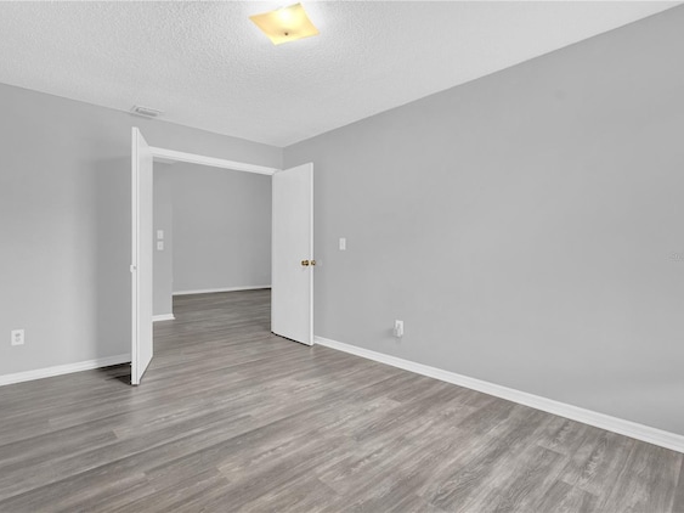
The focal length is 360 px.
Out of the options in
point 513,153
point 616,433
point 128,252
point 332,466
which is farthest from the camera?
point 128,252

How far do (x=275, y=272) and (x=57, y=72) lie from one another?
2825 mm

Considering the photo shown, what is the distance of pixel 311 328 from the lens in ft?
13.4

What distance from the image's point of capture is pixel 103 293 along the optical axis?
331 centimetres

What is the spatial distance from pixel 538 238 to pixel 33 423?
3559mm

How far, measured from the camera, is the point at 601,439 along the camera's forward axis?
86.7 inches

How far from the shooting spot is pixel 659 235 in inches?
84.9

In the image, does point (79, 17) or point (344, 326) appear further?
point (344, 326)

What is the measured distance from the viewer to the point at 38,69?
8.48 ft

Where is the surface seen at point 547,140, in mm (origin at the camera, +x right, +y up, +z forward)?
(1397, 793, 2547)

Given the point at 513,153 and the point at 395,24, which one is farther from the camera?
the point at 513,153

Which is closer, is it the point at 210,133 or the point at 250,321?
the point at 210,133

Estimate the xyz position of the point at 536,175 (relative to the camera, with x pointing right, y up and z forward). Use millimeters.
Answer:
(1349, 563, 2595)

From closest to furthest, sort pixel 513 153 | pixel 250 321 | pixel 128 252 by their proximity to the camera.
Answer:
pixel 513 153
pixel 128 252
pixel 250 321

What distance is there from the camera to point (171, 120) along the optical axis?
145 inches

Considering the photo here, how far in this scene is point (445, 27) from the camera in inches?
86.6

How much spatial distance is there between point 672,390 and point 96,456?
3.19m

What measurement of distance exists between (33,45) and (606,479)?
4.16 m

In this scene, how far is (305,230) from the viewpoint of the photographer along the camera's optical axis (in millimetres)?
4101

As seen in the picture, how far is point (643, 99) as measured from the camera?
7.22 ft

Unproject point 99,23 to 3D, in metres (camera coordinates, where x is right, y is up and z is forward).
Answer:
(-1.44, 1.37, 2.07)

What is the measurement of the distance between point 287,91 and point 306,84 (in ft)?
0.73

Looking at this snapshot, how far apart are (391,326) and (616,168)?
210cm
